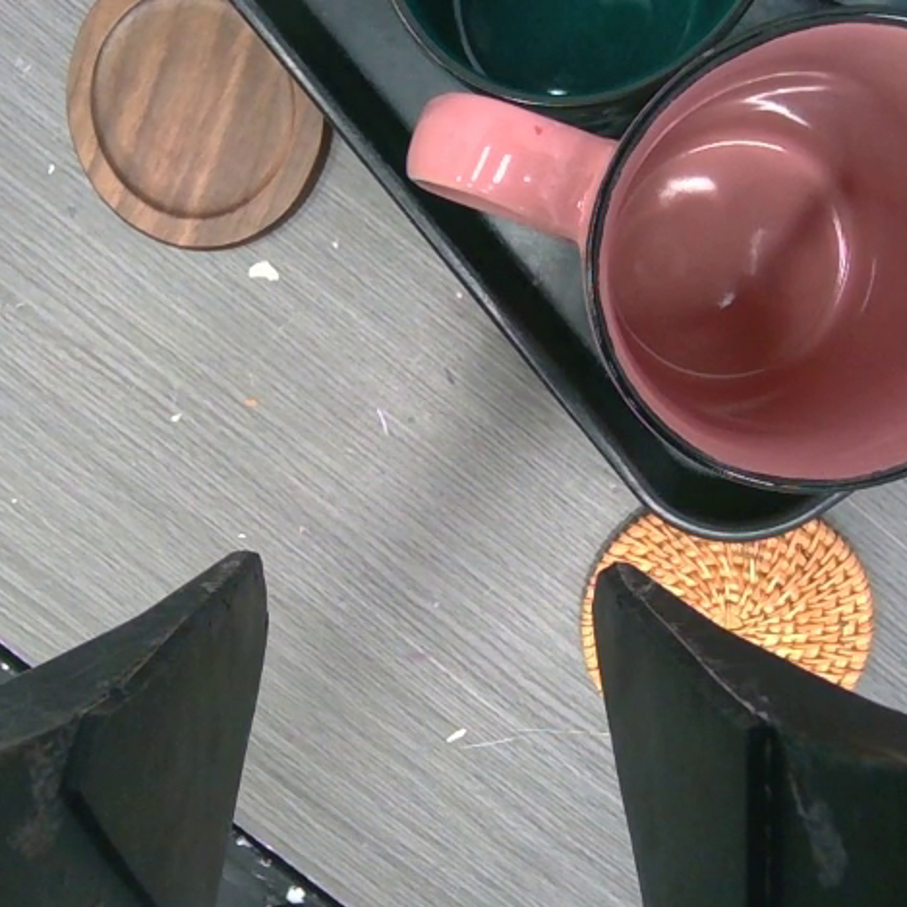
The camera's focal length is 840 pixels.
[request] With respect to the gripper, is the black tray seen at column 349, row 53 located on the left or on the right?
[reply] Left
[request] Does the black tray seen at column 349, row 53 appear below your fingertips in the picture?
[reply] No
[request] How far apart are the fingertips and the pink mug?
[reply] 182 mm
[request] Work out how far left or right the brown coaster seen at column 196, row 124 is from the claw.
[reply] Left by 78 mm
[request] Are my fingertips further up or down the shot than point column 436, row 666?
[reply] Up
